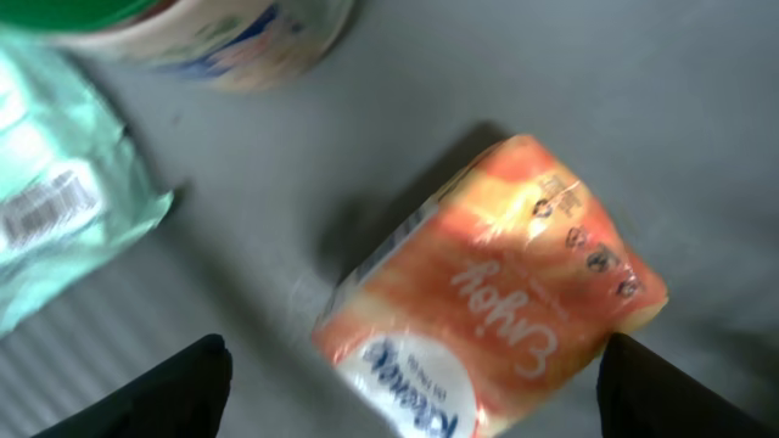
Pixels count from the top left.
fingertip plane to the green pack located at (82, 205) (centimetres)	2.9
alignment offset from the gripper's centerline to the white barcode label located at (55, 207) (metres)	0.092 left / 0.028 up
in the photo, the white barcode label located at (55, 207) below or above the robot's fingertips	above
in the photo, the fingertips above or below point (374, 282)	below
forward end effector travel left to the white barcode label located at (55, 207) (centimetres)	2.8
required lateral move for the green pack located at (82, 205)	left
